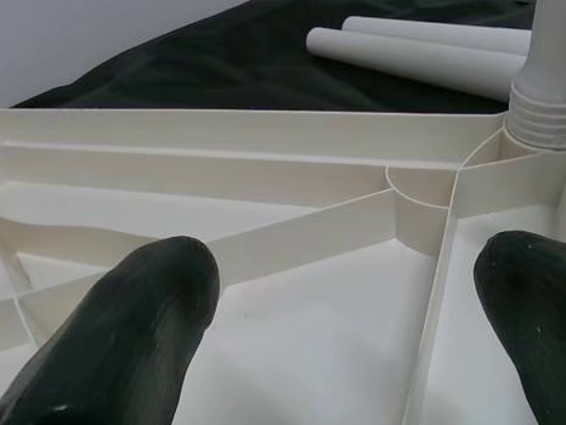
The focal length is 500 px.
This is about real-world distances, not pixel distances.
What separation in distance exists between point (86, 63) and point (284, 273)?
404 millimetres

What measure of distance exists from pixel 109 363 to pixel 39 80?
52.7 cm

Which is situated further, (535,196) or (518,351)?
(535,196)

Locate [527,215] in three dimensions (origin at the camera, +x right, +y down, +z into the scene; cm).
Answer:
(12.3, 0.1, 24.1)

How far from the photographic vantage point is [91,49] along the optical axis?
0.541 m

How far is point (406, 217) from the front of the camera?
24.1 centimetres

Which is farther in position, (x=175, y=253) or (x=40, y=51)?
(x=40, y=51)

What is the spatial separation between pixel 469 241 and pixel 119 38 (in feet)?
1.528

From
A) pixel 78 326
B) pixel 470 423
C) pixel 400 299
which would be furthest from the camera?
pixel 400 299

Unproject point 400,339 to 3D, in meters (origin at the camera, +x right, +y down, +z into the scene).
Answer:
(0.048, 0.052, 0.199)

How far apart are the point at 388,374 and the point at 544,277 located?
0.402 ft

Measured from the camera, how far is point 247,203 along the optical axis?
29.7 cm

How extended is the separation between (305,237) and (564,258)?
173 millimetres

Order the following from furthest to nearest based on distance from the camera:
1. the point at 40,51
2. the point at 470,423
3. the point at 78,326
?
the point at 40,51 → the point at 470,423 → the point at 78,326

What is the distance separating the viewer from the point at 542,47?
21.4 cm

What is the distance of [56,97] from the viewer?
1.700 ft

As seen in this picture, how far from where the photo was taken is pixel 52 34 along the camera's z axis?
51.1cm

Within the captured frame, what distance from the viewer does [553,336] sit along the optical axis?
73 mm

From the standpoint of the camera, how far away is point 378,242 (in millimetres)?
250

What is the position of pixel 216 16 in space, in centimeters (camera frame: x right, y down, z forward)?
(-8.0, -24.0, 61.8)

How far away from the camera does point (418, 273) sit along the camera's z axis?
0.749 feet

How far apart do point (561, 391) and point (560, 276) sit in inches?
0.67

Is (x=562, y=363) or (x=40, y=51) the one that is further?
(x=40, y=51)
